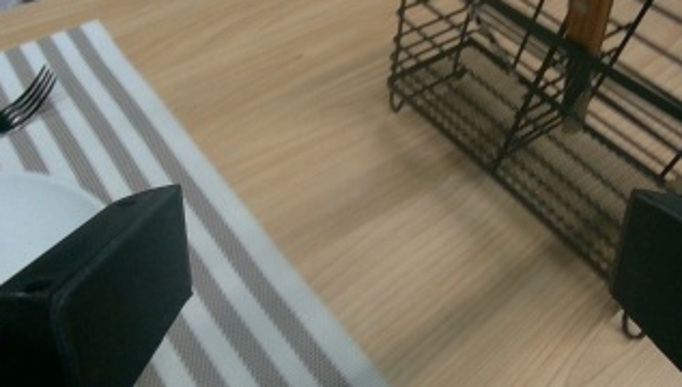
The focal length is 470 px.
Operator: Quick one: the basket near (549, 138) nearer the lens than the point at (396, 235)? True or false?
Robot: false
Operator: Quick one: the point at (633, 291) nearer the lens than the point at (338, 170)? True or false?
Robot: true
Operator: Quick one: the point at (504, 368) nearer the lens than the point at (422, 183)? True or false?
Robot: true
Operator: Quick one: the point at (334, 44) nearer the lens than the point at (429, 160)? True or false?
Robot: false
Operator: How much distance lies between the point at (504, 368) and the basket near (549, 138), point to point?
Robot: They're about 16.5 centimetres apart.
Operator: Checking: how far is the point at (396, 235) from the point at (334, 44)?
Robot: Best guess: 18.0 centimetres.
